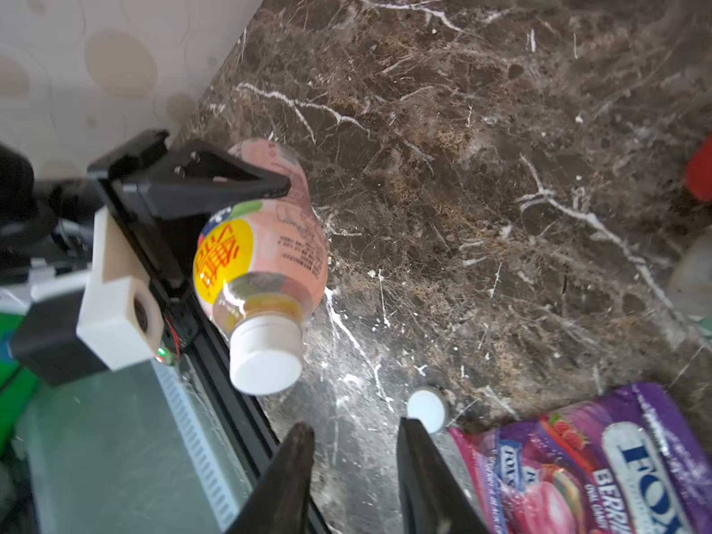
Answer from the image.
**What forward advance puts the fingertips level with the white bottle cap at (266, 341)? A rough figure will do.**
3 cm

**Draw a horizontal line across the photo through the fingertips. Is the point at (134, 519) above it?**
no

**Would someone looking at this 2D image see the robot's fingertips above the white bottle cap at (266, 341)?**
no

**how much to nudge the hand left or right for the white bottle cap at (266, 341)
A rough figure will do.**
left: 4 cm

